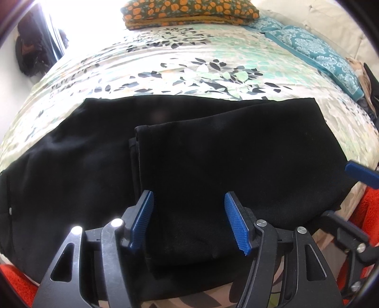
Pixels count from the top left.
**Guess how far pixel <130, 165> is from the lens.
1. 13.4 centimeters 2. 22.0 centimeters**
1

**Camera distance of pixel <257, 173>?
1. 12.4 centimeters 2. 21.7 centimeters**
1

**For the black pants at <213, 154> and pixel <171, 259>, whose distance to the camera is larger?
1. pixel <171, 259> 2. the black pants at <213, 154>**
2

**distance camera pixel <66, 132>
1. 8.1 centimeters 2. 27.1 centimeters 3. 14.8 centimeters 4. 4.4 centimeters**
3

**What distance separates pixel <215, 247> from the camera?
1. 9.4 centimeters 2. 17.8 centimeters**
1

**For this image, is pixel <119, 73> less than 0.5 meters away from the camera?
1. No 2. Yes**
2

